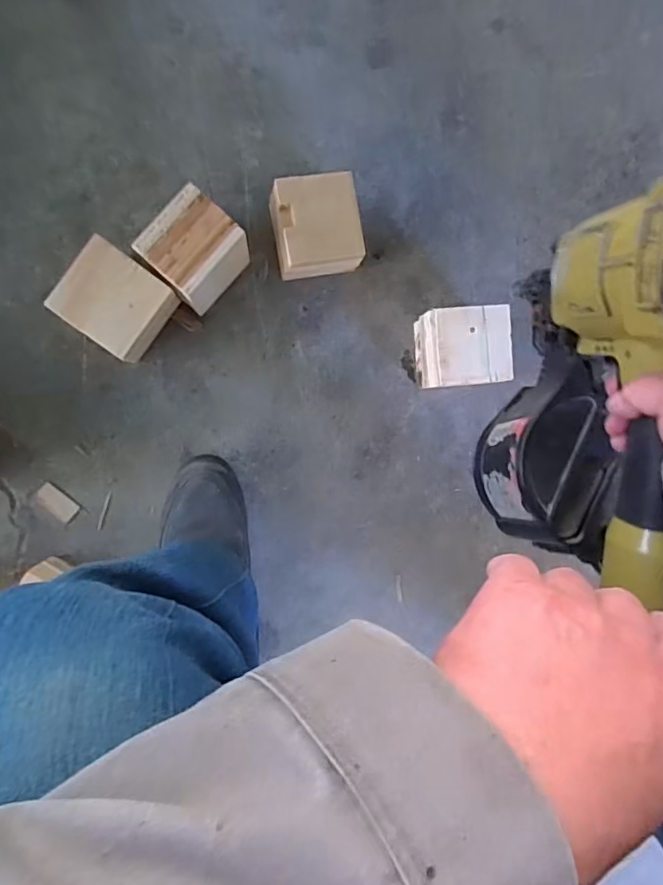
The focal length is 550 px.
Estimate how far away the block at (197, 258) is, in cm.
61.7
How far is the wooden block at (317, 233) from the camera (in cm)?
63.6
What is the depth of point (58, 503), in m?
0.645
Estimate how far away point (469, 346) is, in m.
0.630
